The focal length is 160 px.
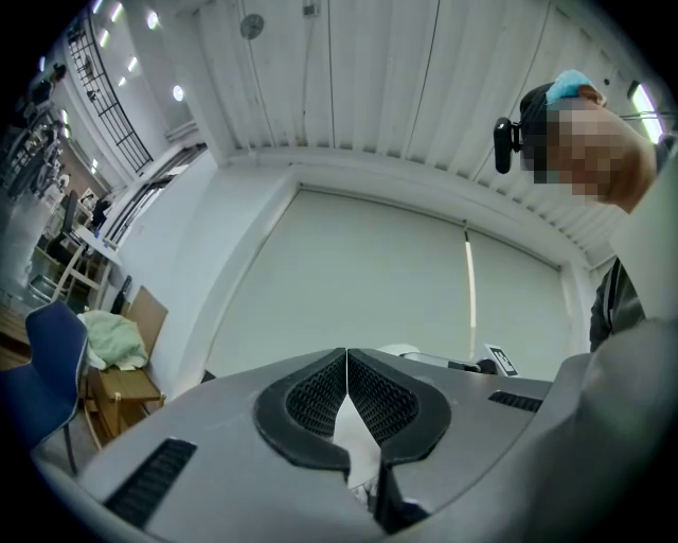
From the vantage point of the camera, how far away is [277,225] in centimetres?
131.3

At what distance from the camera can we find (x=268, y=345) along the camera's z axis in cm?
88.8

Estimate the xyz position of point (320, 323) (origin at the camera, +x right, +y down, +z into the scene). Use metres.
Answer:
(-0.144, 0.328, 0.952)

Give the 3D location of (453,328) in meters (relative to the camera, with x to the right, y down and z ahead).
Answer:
(0.741, 0.387, 0.922)

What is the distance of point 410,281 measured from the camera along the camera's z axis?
3.521 ft

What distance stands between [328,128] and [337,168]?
403 mm

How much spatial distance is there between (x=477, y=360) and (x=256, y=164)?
269.6 cm

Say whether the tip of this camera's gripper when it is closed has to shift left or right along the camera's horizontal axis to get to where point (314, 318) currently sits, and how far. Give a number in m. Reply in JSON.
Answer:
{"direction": "left", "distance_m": 0.193}

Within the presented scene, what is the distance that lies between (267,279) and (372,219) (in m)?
0.97

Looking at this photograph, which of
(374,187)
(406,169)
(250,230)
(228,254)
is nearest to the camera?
(228,254)

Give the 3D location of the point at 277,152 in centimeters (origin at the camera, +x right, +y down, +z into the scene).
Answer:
(-71.2, -126.7, 140.7)

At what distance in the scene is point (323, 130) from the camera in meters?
1.24

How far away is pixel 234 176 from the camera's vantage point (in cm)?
141.8

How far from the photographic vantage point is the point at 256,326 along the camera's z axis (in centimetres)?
93.8

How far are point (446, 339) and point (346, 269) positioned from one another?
2.695ft

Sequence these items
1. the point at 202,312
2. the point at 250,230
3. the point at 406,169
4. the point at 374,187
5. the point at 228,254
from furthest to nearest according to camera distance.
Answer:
the point at 374,187
the point at 406,169
the point at 250,230
the point at 228,254
the point at 202,312

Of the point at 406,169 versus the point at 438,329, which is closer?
the point at 438,329

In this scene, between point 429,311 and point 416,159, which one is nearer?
point 429,311

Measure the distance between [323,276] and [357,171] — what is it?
100.6 centimetres

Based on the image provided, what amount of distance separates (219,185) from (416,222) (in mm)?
2065

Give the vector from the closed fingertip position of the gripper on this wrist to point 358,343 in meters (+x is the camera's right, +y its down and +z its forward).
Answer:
(0.079, 0.375, 0.789)

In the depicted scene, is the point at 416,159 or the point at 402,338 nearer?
the point at 402,338

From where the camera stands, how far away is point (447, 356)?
2.767 ft

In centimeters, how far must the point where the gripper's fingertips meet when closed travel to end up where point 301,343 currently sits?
91.7

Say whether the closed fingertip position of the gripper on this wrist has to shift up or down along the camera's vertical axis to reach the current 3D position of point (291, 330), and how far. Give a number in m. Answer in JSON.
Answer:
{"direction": "down", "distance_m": 0.316}

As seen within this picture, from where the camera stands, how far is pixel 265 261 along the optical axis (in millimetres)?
1151

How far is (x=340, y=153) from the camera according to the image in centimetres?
133.4
